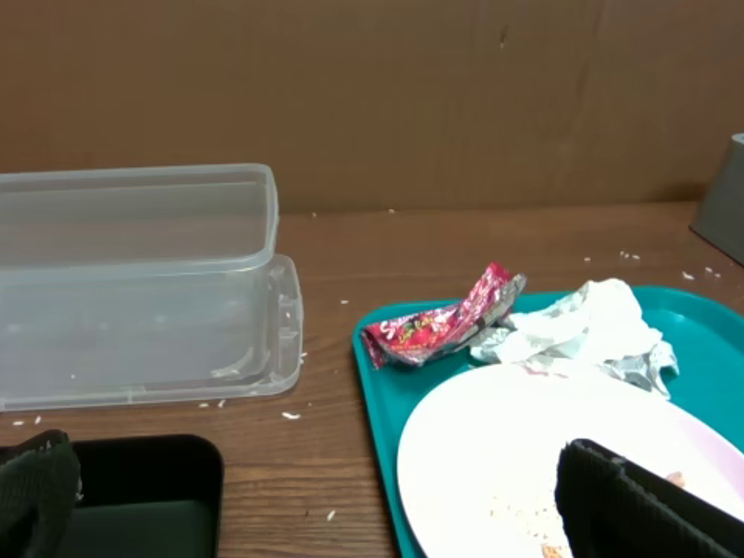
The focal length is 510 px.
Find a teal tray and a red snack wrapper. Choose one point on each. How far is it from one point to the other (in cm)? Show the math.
Teal tray: pixel (743, 386), depth: about 34.5 cm
Red snack wrapper: pixel (408, 340), depth: about 36.5 cm
Offset in the image plane: about 23.2 cm
Depth offset = 36.5 - 34.5 = 2.0 cm
Distance = sqrt(offset in the image plane^2 + depth offset^2) = sqrt(23.2^2 + 2.0^2) = 23.3 cm
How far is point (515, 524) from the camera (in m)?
0.252
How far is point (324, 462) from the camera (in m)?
0.297
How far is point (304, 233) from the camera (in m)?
0.566
